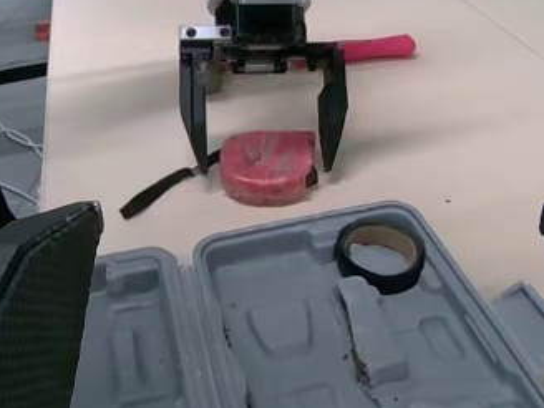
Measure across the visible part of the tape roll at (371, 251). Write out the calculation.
Actual size ~ 4.2 cm
Edges: (341, 237), (419, 273)
Size in pixels = sqrt((419 - 341)**2 + (273 - 237)**2) = 86 px
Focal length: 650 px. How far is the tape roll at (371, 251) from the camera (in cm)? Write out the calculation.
Depth = focal length * actual size / size in pixels = 650 * 4.2 / 86 = 31.7 cm
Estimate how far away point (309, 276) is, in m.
0.31
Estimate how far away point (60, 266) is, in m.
0.08
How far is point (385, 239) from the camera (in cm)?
32.0
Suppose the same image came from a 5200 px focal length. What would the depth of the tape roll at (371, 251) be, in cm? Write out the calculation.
Depth = focal length * actual size / size in pixels = 5200 * 4.2 / 86 = 254.0 cm
